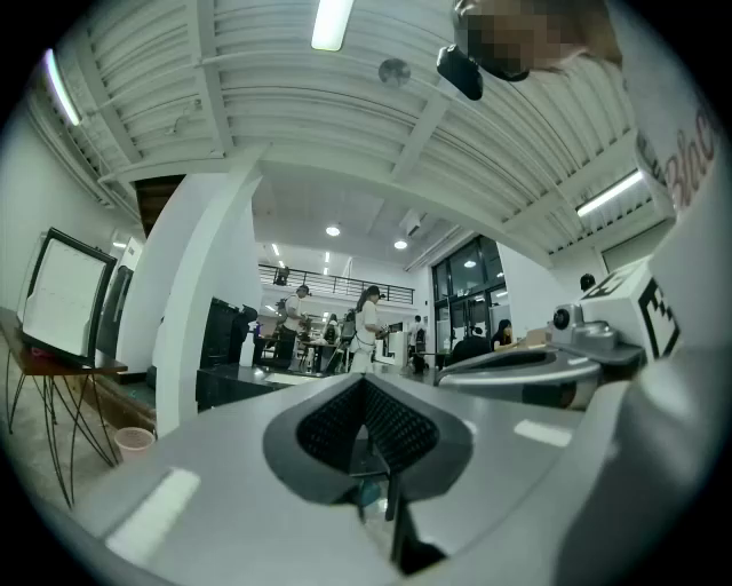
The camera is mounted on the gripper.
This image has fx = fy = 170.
farther from camera (the spot at pixel (453, 279) vs the spot at pixel (255, 268)) ... The spot at pixel (453, 279).
the spot at pixel (487, 171) distance from viewpoint ... 4.5 feet.
farther from lens, the spot at pixel (498, 283) or the spot at pixel (215, 200) ... The spot at pixel (498, 283).
distance camera to the spot at pixel (323, 243) ... 21.5 feet.
the spot at pixel (255, 268)–the spot at pixel (453, 279) distance ... 20.3 feet.
depth of the spot at pixel (227, 215) ... 3.4 feet.
